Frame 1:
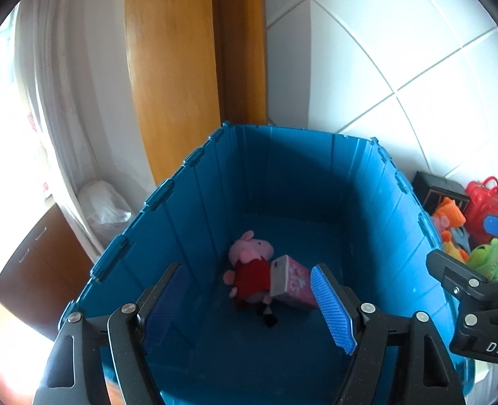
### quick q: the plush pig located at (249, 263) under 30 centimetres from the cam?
Nope

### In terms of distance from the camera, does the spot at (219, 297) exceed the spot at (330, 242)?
Nope

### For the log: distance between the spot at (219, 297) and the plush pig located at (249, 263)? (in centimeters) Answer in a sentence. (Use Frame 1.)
Between the spot at (219, 297) and the plush pig located at (249, 263), the distance is 12.0 centimetres.

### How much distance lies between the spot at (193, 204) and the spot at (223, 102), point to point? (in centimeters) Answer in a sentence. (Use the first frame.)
In the real scene, the spot at (193, 204) and the spot at (223, 102) are separated by 34.7 centimetres, point to point.

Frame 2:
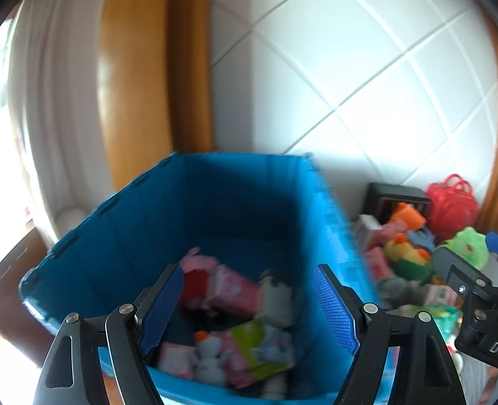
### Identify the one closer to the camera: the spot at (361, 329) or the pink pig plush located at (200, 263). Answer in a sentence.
Measured from the camera, the closer of the spot at (361, 329) and the pink pig plush located at (200, 263) is the spot at (361, 329).

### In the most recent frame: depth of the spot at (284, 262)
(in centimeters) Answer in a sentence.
In camera coordinates, the spot at (284, 262) has a depth of 60.1 centimetres.

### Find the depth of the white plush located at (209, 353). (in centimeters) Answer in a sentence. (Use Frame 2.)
The z-distance from the camera to the white plush located at (209, 353) is 30.1 centimetres.

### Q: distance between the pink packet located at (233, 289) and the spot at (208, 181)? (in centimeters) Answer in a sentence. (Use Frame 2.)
The real-world distance between the pink packet located at (233, 289) and the spot at (208, 181) is approximately 34.8 centimetres.

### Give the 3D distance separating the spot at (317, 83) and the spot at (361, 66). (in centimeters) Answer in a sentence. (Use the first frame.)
The vector from the spot at (317, 83) to the spot at (361, 66) has a length of 16.7 centimetres.

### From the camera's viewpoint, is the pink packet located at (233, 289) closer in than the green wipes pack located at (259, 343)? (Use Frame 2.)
Nope

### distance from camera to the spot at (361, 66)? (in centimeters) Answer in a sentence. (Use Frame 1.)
The distance between the lens and the spot at (361, 66) is 47.3 centimetres.

